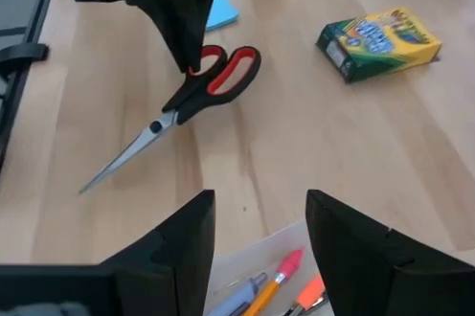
1. How should the orange pencil located at 289,265 be displaced, using the camera's left/right, up/down and forward/back directions, so that it sits where the grey-blue pen located at 244,295 is? [inches] Positive means left and up and forward. Format: JSON
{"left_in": 1.3, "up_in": -0.7, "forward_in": -0.4}
2. in the frame, does the orange pencil located at 289,265 sit left or right of the yellow-green crayon box located at 376,44? Format: JSON
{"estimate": "left"}
3. So to get the yellow-green crayon box located at 376,44 to the orange pencil located at 289,265, are we moving it closer to the camera or farther from the camera? Format: JSON
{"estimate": "closer"}
4. Should the yellow-green crayon box located at 376,44 go down or up in the frame in order to reach the orange pencil located at 289,265? Format: JSON
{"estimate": "down"}
